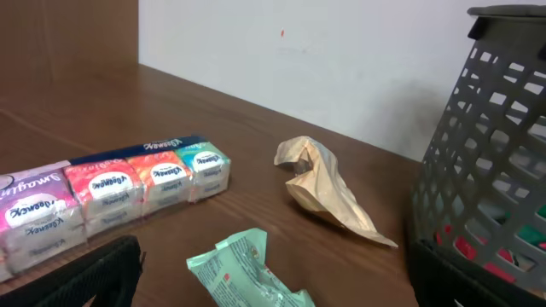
Q: Of the beige packet at column 317, row 188 or the light green packet at column 230, row 269, which one would someone be wrong to call the one on the right in this photo?
A: the light green packet
Q: From the wrist camera's view, on which side of the gripper, right or left, could another object sit while sharing the tissue pack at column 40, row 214's side?
A: left
Q: Which image direction, right or left, takes a centred tool away from the tissue pack?
A: right
Q: From the camera's view, does putting your hand on the right side of the light green packet at column 230, row 269 and pushing move the light green packet at column 230, row 269 toward the beige packet at column 317, row 188?
A: no
Q: Consider two claims. First: the beige packet at column 317, row 188 is farther from the lens than the tissue pack. Second: the tissue pack is farther from the lens than the beige packet at column 317, row 188. Which one is wrong, the second claim or the first claim?
A: the second claim
